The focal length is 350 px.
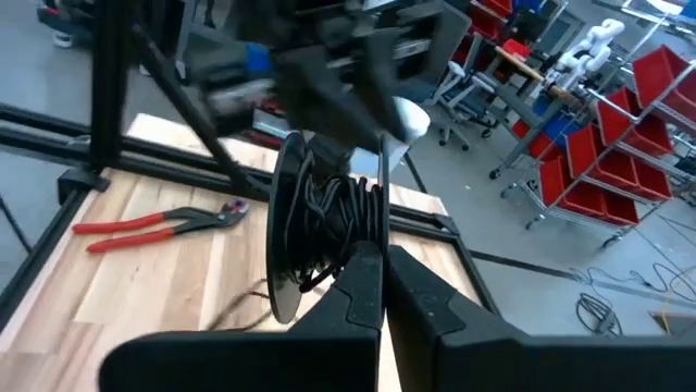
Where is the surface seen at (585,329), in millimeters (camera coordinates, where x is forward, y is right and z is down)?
(2257, 1526, 851)

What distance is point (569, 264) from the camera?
283.9cm

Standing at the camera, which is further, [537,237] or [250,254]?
[537,237]

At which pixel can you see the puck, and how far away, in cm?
[315,218], 12.3 cm

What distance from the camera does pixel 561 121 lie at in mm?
3121

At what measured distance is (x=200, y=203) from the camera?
0.596m

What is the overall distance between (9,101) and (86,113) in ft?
0.895

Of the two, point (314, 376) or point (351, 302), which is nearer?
point (314, 376)

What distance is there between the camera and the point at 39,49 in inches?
74.93

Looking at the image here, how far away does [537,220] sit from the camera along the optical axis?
3004 mm

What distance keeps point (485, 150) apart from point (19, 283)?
13.635 feet

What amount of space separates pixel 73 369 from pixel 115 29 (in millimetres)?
397

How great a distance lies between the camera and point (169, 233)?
0.514 meters

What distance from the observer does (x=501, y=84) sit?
371.1cm

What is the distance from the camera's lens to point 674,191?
3.242m

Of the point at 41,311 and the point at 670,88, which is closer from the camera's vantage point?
the point at 41,311

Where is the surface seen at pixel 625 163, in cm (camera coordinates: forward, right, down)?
(286.1, 226.5, -27.8)

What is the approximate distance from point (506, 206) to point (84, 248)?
3221 mm
